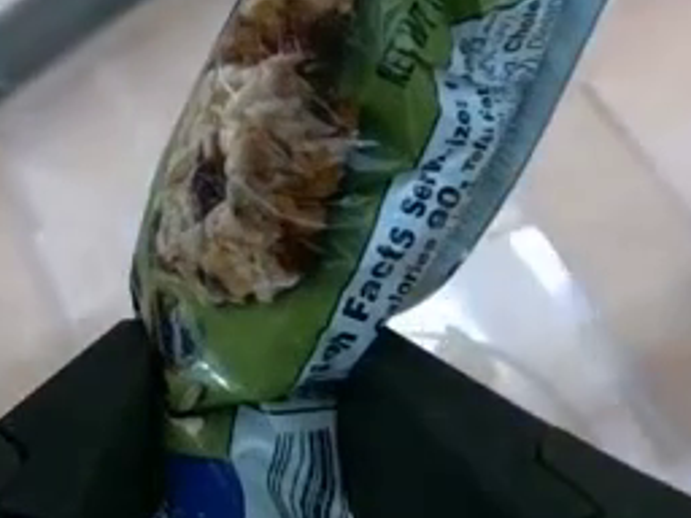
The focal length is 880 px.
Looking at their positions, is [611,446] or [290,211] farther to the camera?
[611,446]

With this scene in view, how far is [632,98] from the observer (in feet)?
0.930

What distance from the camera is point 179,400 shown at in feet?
0.292

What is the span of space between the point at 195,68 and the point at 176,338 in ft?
0.771

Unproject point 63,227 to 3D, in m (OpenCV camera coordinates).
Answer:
(-0.101, -0.011, 0.302)

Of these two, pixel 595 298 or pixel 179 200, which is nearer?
pixel 179 200

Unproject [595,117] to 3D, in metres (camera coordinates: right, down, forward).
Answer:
(0.074, -0.044, 0.284)

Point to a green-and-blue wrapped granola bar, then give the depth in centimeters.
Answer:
(360, 120), 7.9 centimeters

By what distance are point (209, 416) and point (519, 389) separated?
0.631 feet

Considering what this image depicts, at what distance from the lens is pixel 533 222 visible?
0.915 ft

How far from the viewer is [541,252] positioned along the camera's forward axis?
27.7 centimetres

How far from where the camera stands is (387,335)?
100mm

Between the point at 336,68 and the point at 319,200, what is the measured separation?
0.012m

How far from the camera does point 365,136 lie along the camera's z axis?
3.13 inches

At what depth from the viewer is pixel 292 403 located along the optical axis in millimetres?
88

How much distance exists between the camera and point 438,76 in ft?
0.260

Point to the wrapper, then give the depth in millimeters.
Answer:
(252, 438), 87 millimeters

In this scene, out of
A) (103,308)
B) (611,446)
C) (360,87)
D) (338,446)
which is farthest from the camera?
(103,308)
